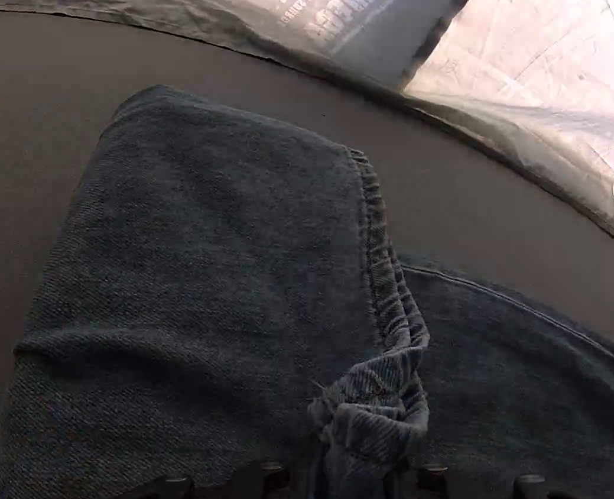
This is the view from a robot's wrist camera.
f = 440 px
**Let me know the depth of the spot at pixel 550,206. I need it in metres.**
Roughly 0.465 metres.

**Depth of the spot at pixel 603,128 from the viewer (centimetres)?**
Roughly 43.7 centimetres.

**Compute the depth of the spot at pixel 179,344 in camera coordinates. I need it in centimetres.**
Roughly 14.2 centimetres.

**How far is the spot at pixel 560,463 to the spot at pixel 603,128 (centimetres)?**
Roughly 42.6 centimetres.

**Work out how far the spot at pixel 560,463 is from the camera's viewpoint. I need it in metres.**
Roughly 0.199 metres.

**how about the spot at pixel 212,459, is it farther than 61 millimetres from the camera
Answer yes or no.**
Yes.

